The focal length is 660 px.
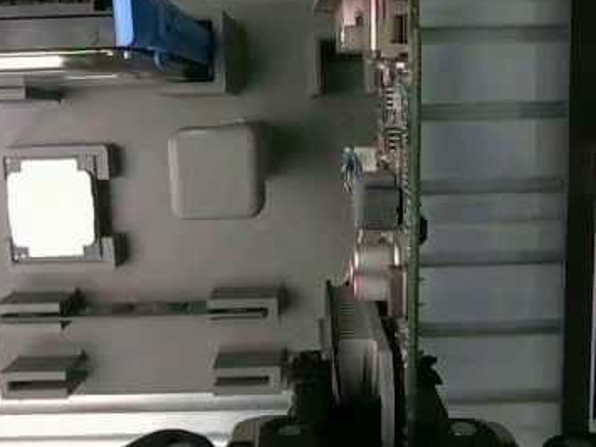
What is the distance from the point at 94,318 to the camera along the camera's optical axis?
338mm

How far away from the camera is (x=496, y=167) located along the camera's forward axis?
13.64 inches

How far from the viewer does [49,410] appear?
0.385 m

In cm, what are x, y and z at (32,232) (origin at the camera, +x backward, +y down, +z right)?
(-34.3, 0.4, -13.5)

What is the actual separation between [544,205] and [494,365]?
0.304 feet

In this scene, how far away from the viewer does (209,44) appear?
29.8cm

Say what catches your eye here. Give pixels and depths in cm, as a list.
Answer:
- hard drive (10, 27): 19.3 cm
- gpu (405, 163): 12.6 cm
- tray (292, 229): 35.3 cm
- black fan (358, 348): 13.3 cm

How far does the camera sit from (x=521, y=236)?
35.2cm

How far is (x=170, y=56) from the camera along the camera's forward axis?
0.236 metres

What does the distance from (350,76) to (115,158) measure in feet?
0.425

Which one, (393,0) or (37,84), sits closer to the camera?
(393,0)

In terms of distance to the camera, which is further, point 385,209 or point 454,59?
point 454,59

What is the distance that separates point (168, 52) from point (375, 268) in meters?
0.121

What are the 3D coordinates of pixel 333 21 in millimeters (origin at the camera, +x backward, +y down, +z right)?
(-332, -103, 18)

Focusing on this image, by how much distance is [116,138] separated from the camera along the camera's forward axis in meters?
0.347

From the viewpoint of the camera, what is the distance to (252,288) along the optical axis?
35.5 cm

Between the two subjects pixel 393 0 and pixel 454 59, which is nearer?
pixel 393 0

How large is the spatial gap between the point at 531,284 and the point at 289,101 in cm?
16.4
